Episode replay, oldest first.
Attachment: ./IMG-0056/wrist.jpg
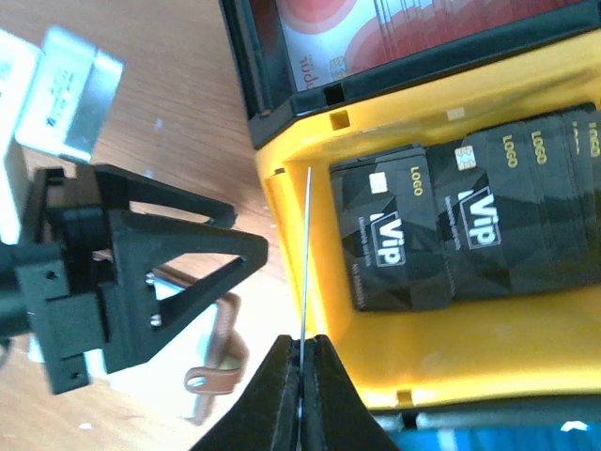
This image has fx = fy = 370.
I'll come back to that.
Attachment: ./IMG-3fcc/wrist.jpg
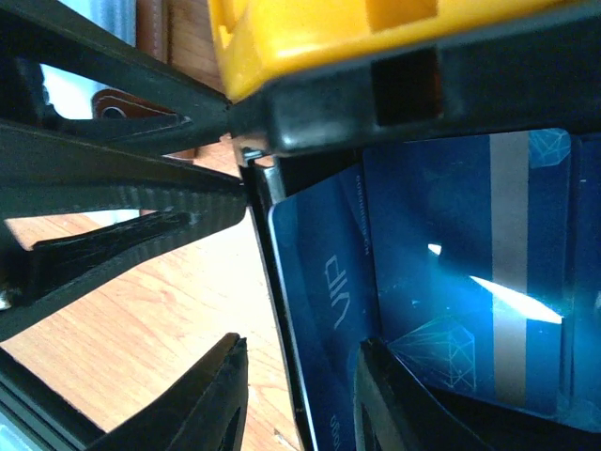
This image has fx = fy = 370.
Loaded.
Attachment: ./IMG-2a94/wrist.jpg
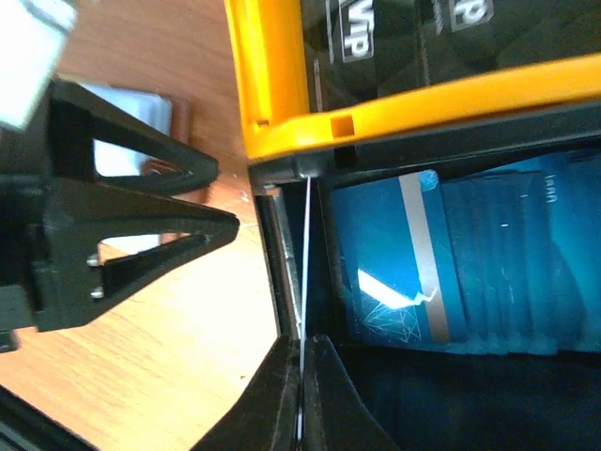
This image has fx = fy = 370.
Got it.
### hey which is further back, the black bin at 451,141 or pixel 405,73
Pixel 405,73.

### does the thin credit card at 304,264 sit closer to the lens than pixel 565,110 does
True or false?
False.

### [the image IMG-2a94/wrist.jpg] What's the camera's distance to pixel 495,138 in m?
0.098 m.

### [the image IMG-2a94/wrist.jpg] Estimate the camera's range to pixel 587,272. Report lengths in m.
0.152 m.

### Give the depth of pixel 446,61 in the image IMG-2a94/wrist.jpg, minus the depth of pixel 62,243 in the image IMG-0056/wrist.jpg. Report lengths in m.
0.027 m.

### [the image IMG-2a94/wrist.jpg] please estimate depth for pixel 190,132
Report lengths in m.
0.213 m.

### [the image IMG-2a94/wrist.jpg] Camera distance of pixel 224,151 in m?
0.209 m.

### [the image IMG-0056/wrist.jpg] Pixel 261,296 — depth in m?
0.245 m.

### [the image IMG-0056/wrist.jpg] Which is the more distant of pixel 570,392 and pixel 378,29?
Pixel 378,29.

